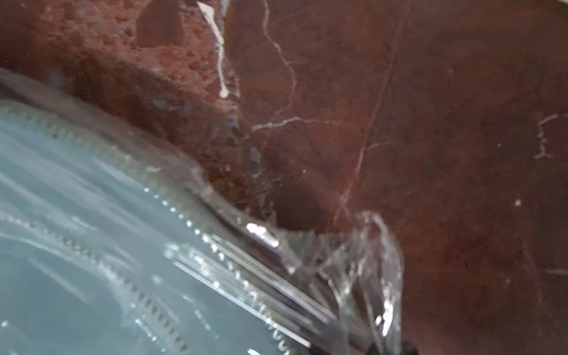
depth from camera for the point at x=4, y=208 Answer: 13.1 centimetres
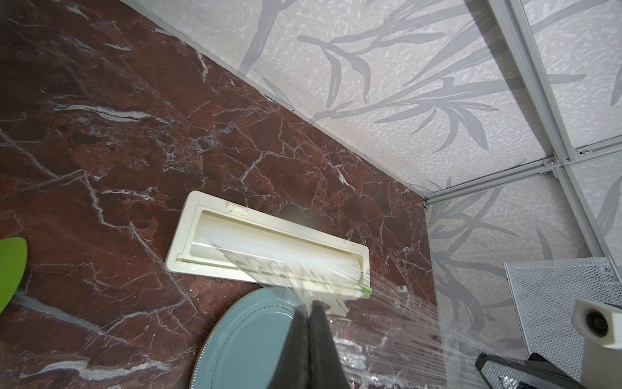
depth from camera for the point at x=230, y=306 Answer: 33.6 centimetres
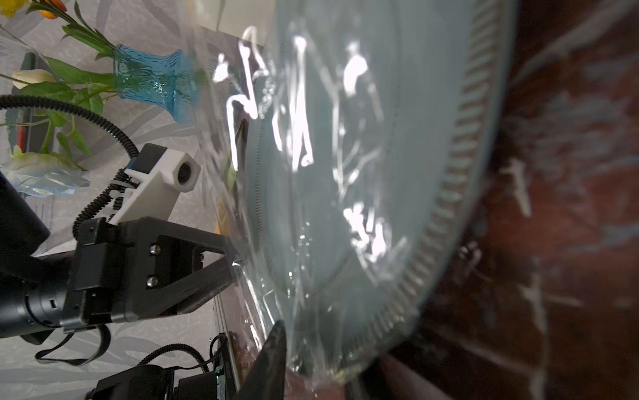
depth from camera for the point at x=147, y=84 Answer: 39.4 centimetres
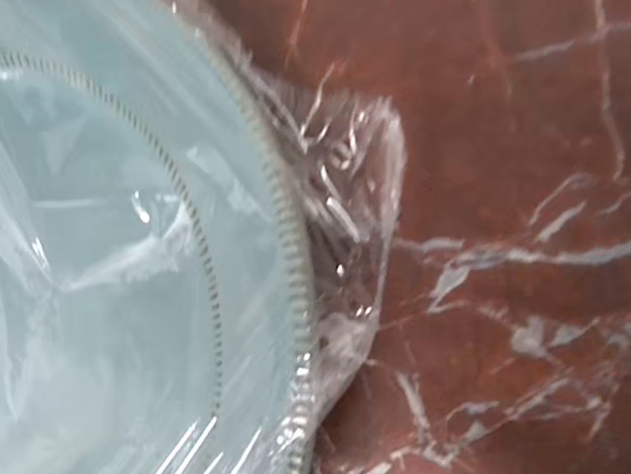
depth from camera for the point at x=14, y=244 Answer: 18.7 centimetres
